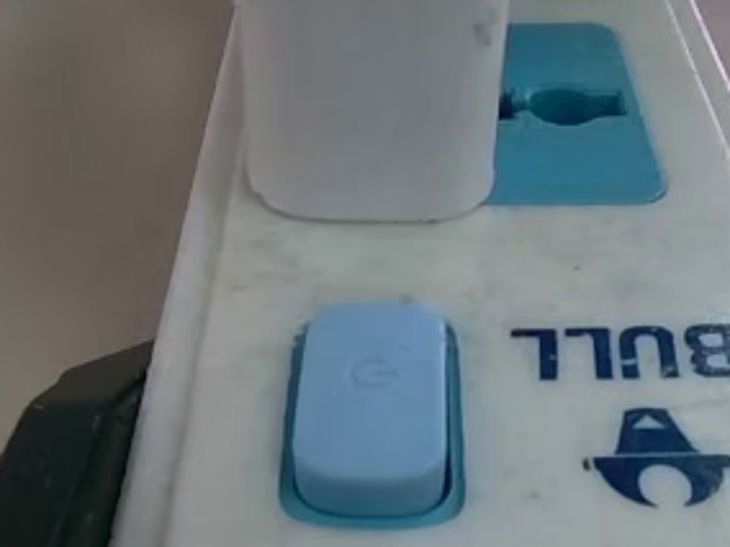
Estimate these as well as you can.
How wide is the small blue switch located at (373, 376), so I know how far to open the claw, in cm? About 1.2 cm.
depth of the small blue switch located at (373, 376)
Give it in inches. About 3.0 in.
